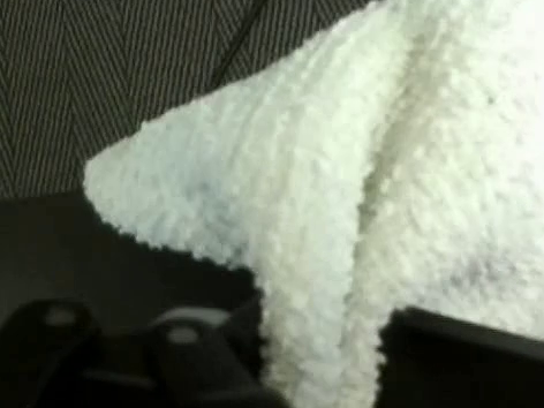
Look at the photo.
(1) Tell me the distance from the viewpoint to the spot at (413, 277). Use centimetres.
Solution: approx. 14.0 cm
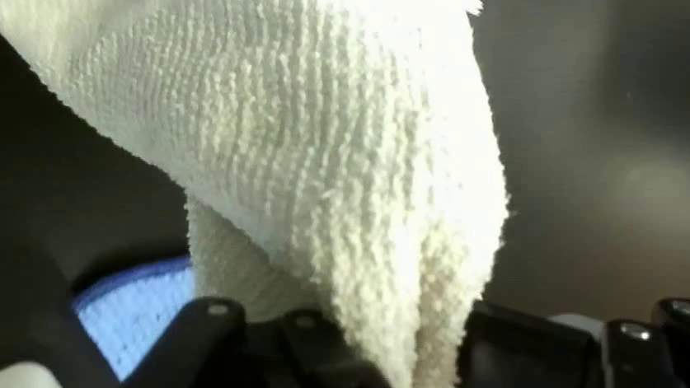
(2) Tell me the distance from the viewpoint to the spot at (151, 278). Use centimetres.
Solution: approx. 36.2 cm
